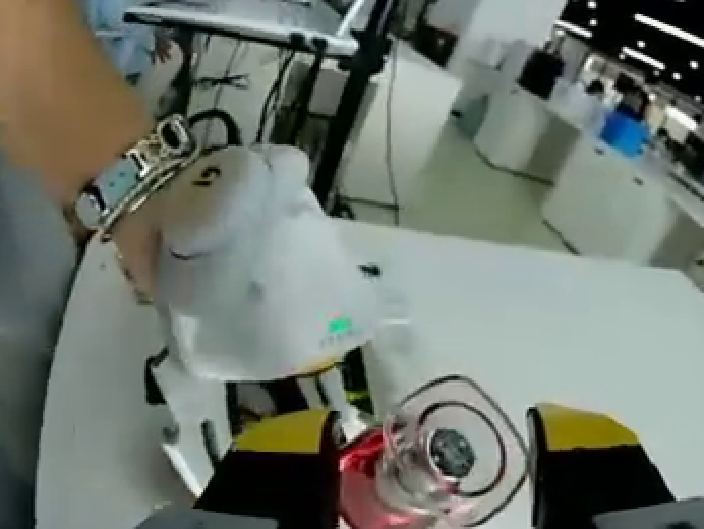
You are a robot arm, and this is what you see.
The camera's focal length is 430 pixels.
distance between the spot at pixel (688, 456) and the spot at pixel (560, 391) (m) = 0.184
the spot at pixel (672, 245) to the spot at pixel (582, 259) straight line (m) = 2.415
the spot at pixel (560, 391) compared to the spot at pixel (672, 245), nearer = spot at pixel (560, 391)
